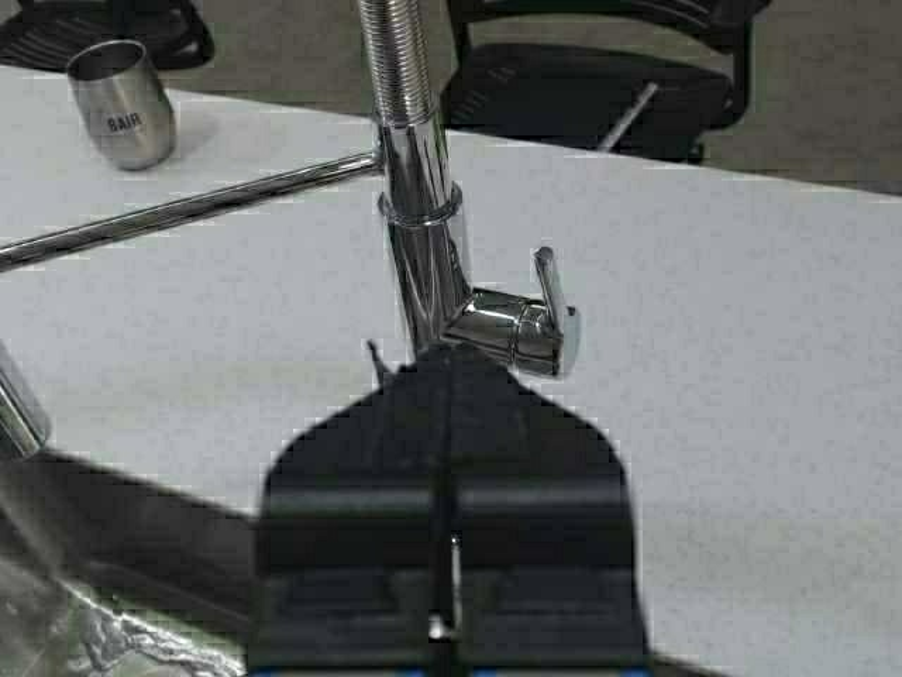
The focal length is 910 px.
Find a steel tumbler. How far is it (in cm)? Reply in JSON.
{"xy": [124, 105], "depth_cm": 87.2}
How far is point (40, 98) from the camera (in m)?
1.073
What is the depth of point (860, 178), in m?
2.329
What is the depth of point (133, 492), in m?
0.662
